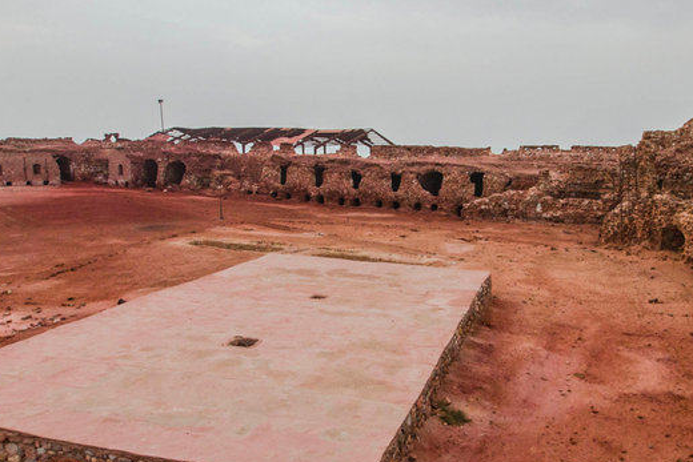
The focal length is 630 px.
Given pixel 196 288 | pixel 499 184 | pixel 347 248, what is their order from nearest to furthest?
pixel 196 288 → pixel 347 248 → pixel 499 184

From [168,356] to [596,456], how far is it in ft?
19.5

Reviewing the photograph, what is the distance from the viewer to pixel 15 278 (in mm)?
17463

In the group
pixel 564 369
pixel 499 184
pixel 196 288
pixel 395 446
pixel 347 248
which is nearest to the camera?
pixel 395 446

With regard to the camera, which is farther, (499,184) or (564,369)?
(499,184)

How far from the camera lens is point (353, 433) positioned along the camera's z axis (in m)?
6.74

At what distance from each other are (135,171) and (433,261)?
27.3 m

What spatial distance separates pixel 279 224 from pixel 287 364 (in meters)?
17.4

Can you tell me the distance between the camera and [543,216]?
89.8 feet

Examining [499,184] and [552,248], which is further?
[499,184]

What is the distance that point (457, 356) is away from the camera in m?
10.6

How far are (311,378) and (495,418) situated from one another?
275cm

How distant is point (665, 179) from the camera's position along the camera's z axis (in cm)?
2097

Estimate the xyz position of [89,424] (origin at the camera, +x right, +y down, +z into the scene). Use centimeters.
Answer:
(-276, 211, 693)

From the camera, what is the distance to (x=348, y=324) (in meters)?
10.6

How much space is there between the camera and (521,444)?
8.10 metres

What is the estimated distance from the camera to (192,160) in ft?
124

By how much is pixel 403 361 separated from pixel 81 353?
455cm

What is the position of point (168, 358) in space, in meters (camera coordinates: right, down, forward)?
(-2.45, 1.80, 8.90)

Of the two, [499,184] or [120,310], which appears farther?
[499,184]

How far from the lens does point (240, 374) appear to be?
8.32 meters

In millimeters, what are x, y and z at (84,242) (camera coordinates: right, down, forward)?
(-8750, 477, 22063)

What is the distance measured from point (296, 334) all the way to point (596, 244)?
16.6 m
